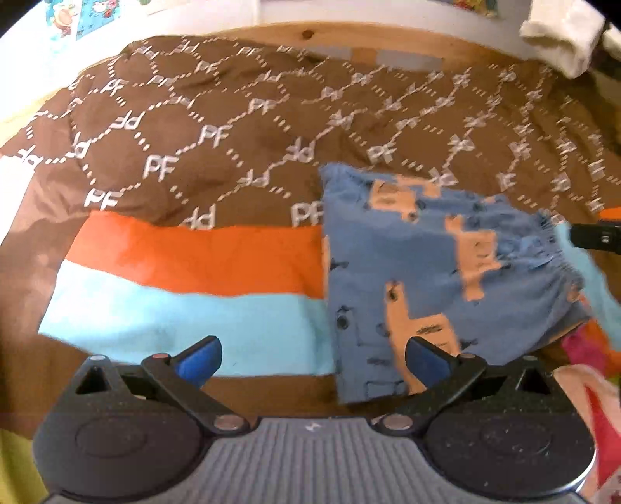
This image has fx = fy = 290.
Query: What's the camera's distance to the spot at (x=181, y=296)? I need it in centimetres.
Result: 19.7
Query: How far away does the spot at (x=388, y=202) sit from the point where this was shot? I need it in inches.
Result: 9.7
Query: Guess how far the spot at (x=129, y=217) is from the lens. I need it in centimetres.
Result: 21.8
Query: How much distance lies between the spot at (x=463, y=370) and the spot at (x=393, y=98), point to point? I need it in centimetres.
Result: 46.8
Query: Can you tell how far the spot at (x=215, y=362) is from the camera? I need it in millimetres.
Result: 125
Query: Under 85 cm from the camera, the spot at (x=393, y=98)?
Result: Yes.
